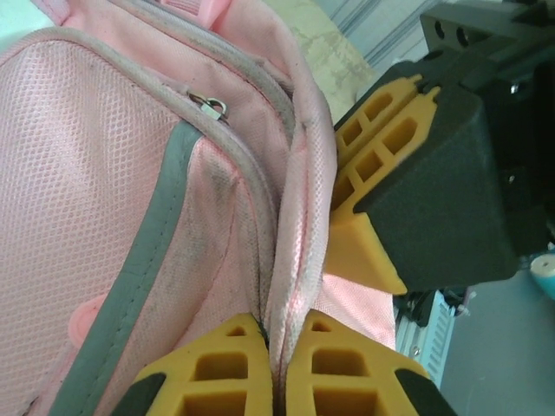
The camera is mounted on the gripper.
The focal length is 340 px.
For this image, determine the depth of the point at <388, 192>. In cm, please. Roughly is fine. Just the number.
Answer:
8
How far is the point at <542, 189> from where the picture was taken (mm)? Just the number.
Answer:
90
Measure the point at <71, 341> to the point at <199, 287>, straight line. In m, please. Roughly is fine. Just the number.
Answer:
0.05
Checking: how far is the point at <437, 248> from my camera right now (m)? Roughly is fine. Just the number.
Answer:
0.09
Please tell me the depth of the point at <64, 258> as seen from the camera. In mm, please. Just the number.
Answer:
120
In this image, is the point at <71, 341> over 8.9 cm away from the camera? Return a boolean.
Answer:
True
